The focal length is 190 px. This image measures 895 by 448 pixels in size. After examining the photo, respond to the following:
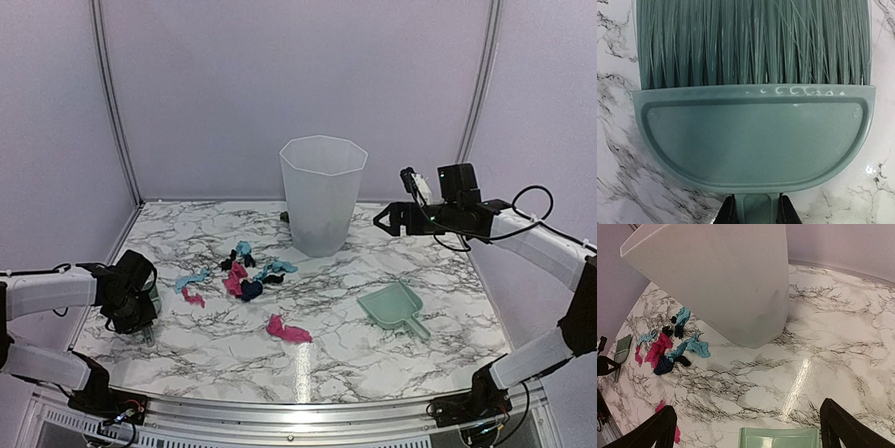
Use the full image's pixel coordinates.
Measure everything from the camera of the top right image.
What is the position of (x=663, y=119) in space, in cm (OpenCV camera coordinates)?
(-3.8, 0.4, 8.2)

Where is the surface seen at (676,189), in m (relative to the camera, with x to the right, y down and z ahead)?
(-0.041, 0.045, 0.098)

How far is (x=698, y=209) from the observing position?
99 mm

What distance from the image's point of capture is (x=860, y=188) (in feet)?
0.32

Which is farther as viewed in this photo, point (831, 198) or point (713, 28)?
point (831, 198)

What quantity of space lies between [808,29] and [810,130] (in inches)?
1.75

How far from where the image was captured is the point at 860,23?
0.237ft

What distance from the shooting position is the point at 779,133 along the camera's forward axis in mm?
80

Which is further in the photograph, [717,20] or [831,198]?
[831,198]

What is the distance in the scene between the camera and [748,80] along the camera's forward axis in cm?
7.9

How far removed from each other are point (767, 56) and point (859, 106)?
49mm

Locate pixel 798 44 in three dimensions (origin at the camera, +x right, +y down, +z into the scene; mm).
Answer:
(22, -29, 74)

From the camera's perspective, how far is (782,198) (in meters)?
0.08

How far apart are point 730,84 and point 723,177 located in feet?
0.14

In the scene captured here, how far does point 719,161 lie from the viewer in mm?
84

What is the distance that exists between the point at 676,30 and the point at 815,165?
0.295 feet

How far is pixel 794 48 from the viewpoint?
0.248ft

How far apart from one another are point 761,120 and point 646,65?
6.0cm

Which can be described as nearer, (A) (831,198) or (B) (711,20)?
(B) (711,20)

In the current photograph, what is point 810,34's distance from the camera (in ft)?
0.24

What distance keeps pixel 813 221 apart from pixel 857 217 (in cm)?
3.4
